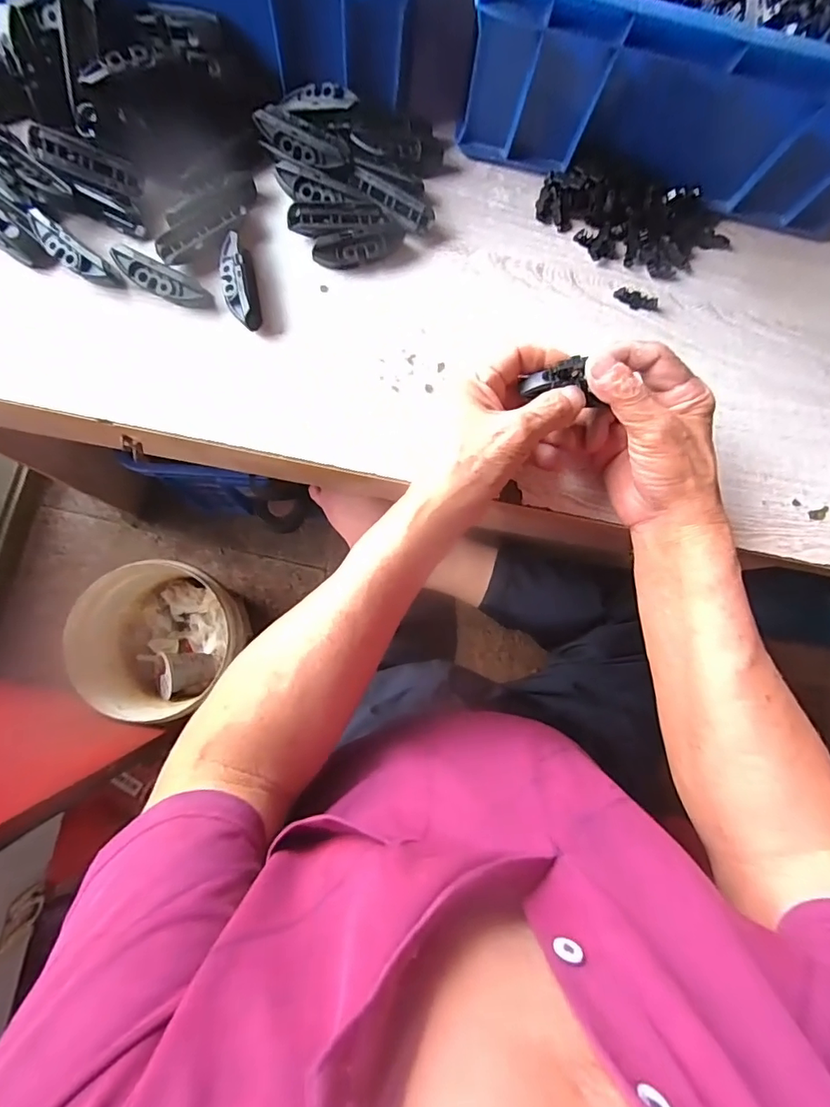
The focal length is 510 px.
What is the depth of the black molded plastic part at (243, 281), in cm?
37.2
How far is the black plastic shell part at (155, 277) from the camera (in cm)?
36.5
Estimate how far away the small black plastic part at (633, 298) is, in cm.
41.2
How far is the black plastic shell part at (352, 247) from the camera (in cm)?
38.4
